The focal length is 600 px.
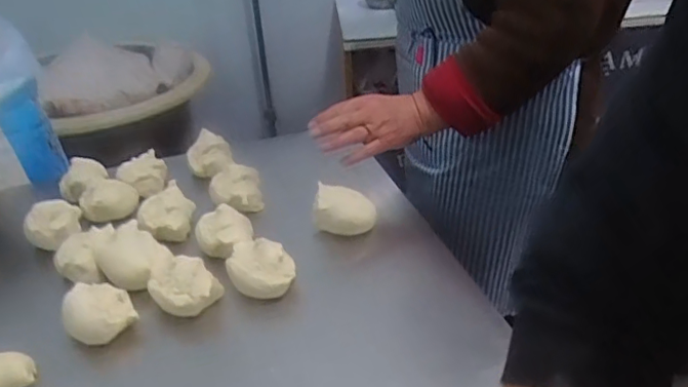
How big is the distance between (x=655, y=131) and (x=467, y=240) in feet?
2.420

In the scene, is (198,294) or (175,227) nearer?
(198,294)

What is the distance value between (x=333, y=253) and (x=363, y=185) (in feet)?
0.349

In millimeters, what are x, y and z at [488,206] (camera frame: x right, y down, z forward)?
(241, 23, 1005)

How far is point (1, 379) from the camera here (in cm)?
57.2

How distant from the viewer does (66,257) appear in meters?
0.700

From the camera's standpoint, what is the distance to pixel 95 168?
0.860 metres

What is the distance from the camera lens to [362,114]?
2.606ft

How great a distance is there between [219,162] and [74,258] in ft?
0.902

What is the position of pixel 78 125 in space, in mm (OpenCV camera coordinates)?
(-544, -138, 1239)

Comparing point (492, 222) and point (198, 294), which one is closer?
point (198, 294)

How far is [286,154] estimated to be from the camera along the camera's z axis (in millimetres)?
1030

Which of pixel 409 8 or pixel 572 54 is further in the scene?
pixel 409 8

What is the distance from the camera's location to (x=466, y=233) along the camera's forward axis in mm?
1037

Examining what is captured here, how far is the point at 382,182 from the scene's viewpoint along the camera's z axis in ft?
2.596

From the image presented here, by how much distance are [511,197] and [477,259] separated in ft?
0.432

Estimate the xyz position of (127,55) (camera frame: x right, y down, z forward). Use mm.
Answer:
(-557, -353, 1561)

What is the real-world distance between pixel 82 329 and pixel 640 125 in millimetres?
555

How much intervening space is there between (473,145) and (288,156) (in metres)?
0.311

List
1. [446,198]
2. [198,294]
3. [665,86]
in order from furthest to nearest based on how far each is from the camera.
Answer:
[446,198] → [198,294] → [665,86]

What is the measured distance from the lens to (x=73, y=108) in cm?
138.5

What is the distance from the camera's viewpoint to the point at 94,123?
1258 mm

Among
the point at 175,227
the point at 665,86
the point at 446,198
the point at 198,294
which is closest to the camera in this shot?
the point at 665,86
